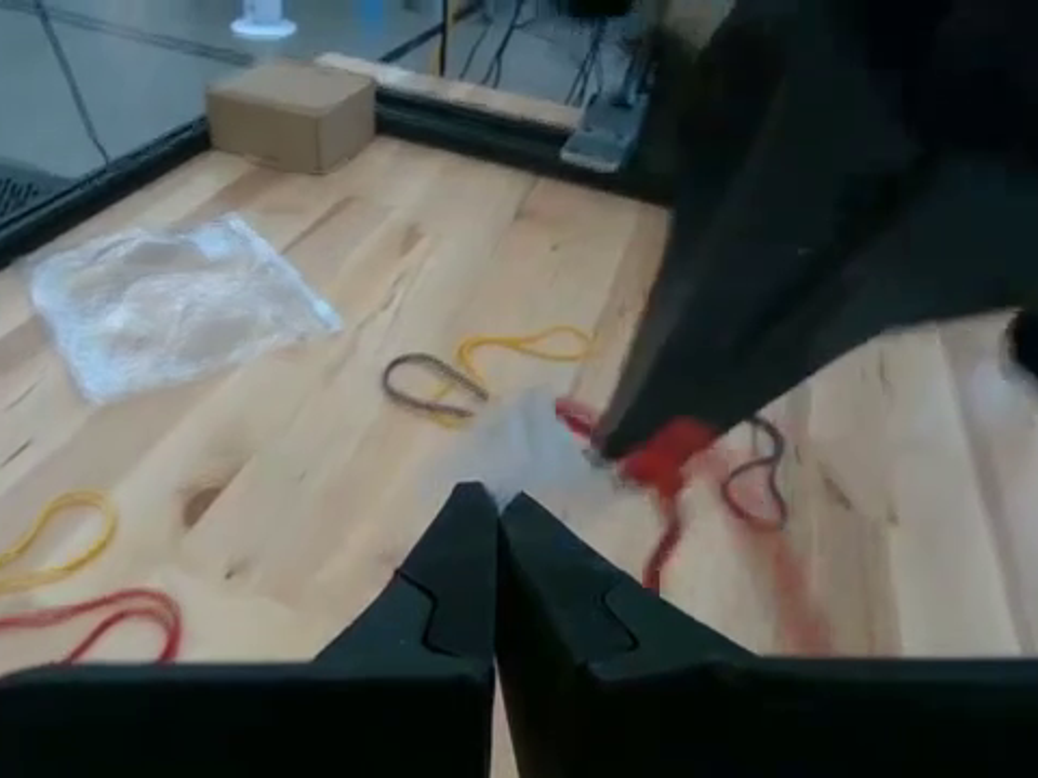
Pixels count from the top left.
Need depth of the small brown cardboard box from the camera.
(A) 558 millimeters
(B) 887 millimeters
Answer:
(A)
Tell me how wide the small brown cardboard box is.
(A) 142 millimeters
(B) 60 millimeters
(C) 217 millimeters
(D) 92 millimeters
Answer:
(A)
